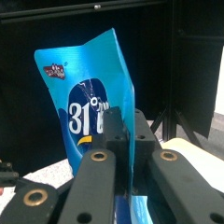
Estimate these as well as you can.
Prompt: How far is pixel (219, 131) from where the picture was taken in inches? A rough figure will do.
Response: around 66 inches

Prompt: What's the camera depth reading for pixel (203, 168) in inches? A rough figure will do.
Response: around 19 inches

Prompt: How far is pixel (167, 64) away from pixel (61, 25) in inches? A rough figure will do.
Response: around 29 inches

